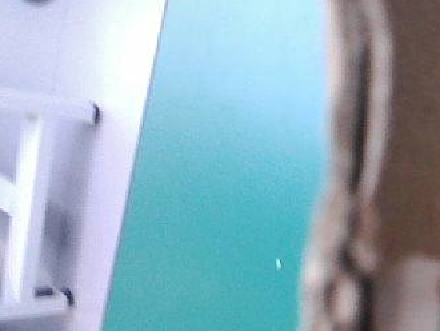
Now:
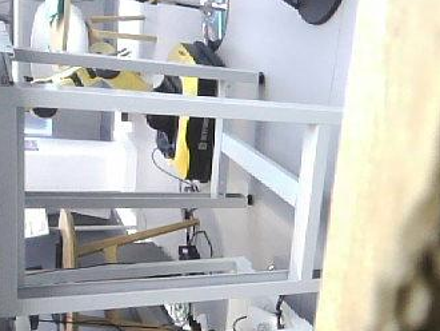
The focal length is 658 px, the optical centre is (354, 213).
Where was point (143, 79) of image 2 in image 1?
out of view
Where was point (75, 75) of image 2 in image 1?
out of view
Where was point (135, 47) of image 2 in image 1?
out of view
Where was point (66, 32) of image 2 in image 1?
out of view
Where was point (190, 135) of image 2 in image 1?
out of view
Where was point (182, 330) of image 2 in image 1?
out of view
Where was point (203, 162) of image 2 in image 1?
out of view
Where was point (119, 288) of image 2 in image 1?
out of view
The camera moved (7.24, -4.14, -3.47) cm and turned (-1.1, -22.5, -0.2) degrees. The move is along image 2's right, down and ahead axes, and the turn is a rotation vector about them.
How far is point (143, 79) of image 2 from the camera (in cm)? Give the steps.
In image 1: out of view, so can't triangulate
Depth by eye ≈ 326.4 cm
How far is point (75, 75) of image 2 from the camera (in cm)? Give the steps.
In image 1: out of view, so can't triangulate
Depth by eye ≈ 311.4 cm
